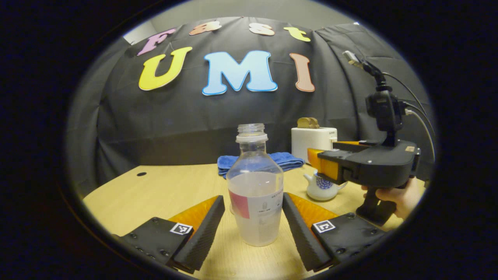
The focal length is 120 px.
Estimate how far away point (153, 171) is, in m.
0.457
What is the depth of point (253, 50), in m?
0.507
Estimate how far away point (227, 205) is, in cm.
25.7
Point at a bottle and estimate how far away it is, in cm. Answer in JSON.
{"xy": [255, 195], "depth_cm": 10.8}
